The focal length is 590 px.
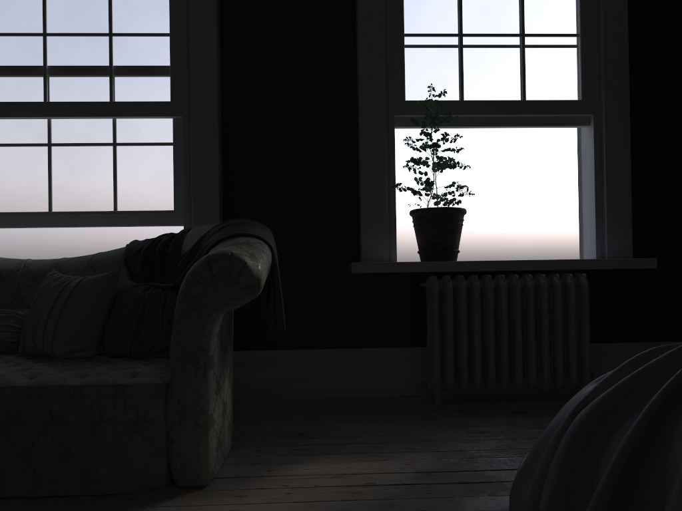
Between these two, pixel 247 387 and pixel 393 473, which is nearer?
pixel 393 473

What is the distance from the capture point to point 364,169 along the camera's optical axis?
12.9ft

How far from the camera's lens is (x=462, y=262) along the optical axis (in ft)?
12.4

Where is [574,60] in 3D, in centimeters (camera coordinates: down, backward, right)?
(-142, -405, 160)

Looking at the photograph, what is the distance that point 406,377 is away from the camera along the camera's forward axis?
4.03 m

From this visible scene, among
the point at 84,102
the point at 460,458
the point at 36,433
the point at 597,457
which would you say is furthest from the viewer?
the point at 84,102

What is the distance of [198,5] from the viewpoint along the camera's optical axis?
12.8 ft

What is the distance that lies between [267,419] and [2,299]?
1615mm

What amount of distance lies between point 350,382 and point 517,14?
108 inches

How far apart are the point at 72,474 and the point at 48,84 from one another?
2722 mm

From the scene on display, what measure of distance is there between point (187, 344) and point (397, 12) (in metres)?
2.79

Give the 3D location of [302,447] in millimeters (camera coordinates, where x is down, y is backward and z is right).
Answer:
(879, -2877, -190)

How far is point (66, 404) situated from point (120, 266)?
113 centimetres

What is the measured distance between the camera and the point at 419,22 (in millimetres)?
4004

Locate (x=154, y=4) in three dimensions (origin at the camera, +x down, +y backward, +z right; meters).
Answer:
(-1.75, -3.93, -1.24)

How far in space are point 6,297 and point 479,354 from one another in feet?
9.11

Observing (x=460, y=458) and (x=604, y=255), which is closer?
(x=460, y=458)

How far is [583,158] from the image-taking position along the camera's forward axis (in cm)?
439

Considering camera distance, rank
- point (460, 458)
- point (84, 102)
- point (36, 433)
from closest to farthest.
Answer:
point (36, 433) < point (460, 458) < point (84, 102)

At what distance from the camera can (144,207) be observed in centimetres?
397

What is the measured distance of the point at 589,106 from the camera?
4023mm

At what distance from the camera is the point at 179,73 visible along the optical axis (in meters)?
3.91
